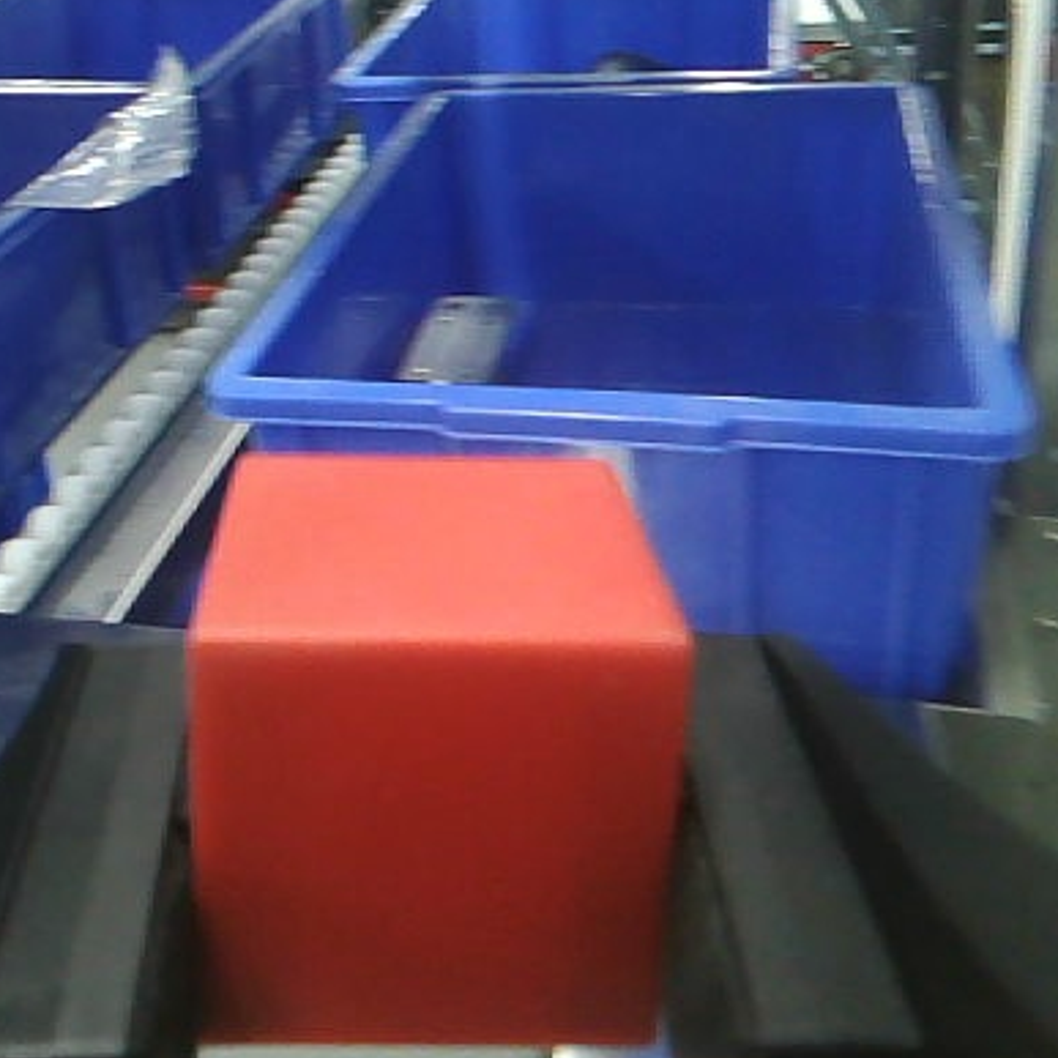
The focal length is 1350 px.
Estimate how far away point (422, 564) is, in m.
0.094
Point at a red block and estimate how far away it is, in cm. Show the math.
Pixel: (441, 643)
Edges: (193, 746), (679, 755)
Span in pixels = sqrt((679 - 193)^2 + (755 - 746)^2) = 486 px
Actual span ≈ 3.2 cm
Depth = focal length * actual span / span in pixels = 1350 * 3.2 / 486 = 8.9 cm
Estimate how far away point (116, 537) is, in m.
0.769
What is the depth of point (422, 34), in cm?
122.2
